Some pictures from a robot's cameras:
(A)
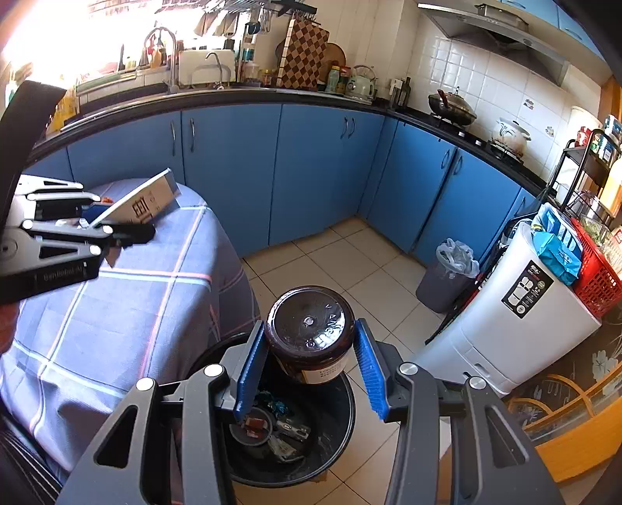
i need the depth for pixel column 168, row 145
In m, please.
~0.567 meters.
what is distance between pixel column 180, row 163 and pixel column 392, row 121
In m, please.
~1.095 meters.
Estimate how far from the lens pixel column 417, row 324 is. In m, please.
~1.039 meters.
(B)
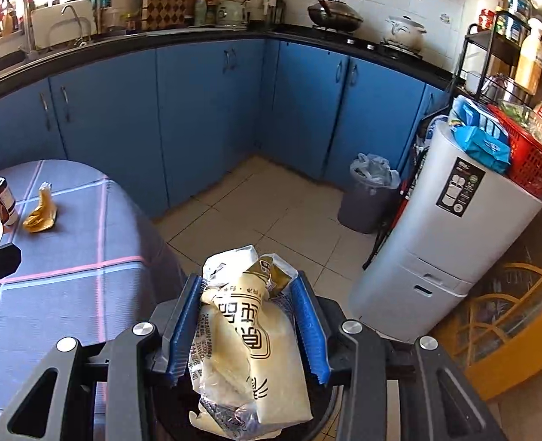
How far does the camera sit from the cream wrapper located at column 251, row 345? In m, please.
~0.079 meters.
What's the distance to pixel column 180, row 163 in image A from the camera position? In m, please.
~0.633 meters.
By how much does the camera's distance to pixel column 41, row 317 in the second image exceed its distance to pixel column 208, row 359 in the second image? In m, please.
~0.098 meters.
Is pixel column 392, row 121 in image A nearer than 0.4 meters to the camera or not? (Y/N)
N.
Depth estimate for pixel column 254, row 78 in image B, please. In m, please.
~1.212 meters.
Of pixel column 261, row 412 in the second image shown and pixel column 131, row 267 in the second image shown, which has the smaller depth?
Pixel column 261, row 412 in the second image shown.
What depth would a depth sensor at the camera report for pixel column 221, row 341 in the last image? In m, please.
~0.085 meters.
